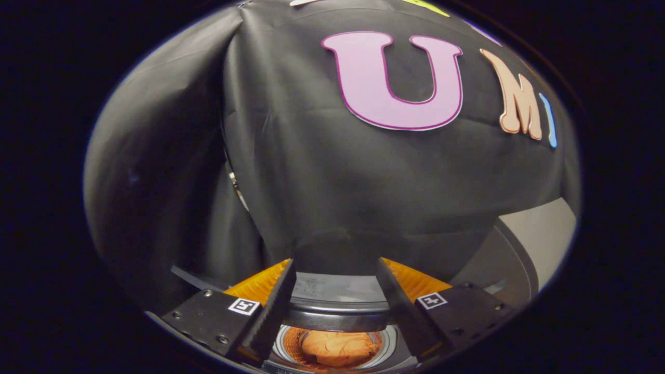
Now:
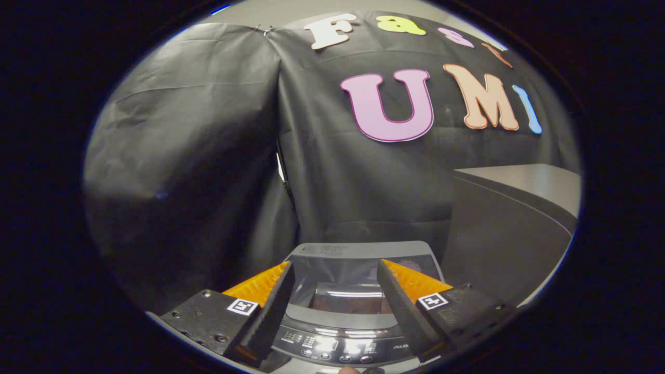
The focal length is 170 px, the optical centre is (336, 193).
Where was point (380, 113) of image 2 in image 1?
[382, 85]
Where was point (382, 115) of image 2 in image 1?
[386, 88]
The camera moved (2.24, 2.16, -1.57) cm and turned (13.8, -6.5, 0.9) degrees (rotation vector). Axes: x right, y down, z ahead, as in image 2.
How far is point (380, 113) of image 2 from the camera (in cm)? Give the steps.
In image 1: (382, 85)
Lens distortion: too large to triangulate
Depth by eye ≈ 31.9 cm
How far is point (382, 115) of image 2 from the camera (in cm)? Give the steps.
In image 1: (386, 88)
Lens distortion: too large to triangulate
Depth by eye ≈ 31.9 cm
